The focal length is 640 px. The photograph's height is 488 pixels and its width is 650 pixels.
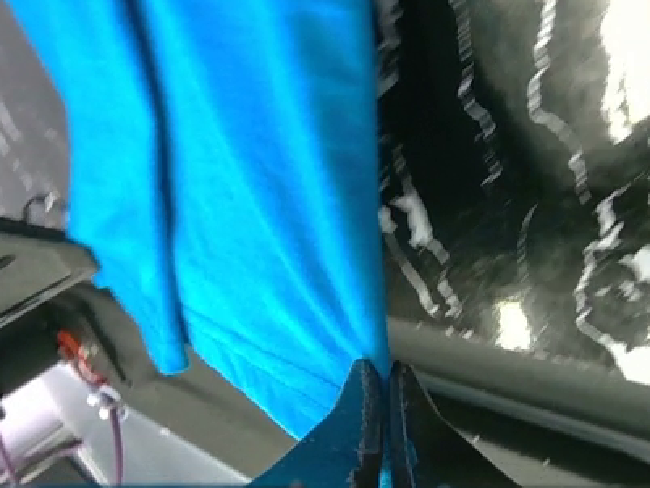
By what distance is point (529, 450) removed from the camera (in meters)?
0.193

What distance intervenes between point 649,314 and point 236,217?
14.3 cm

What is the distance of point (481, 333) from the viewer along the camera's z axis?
7.13 inches

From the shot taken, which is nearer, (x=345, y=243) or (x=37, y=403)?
(x=345, y=243)

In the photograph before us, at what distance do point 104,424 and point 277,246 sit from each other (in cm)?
53.4

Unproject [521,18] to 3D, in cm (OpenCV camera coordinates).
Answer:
(3.9, -4.5, 12.5)

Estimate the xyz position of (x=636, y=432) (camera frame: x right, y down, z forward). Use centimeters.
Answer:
(8.4, 5.1, 15.9)

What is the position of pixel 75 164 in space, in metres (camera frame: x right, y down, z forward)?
(-0.110, -0.035, 0.298)

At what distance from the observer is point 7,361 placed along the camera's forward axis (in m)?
0.490

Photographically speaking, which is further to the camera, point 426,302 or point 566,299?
point 426,302

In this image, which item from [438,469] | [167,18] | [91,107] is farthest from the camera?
[91,107]

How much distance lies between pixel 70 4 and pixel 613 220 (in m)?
0.202

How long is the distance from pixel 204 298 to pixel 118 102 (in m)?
0.086

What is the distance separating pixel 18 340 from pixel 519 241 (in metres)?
0.447

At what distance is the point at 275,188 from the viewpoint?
19.6cm

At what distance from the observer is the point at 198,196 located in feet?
0.814

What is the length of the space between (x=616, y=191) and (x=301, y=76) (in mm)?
83

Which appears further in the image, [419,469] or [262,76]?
[262,76]

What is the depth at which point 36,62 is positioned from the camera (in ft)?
0.998

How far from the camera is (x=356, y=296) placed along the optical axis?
179 millimetres

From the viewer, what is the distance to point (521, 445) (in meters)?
0.195

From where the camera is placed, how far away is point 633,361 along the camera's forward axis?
0.145 m

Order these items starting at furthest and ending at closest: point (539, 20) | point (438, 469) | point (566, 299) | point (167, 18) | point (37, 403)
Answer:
point (37, 403) > point (167, 18) > point (566, 299) > point (539, 20) > point (438, 469)
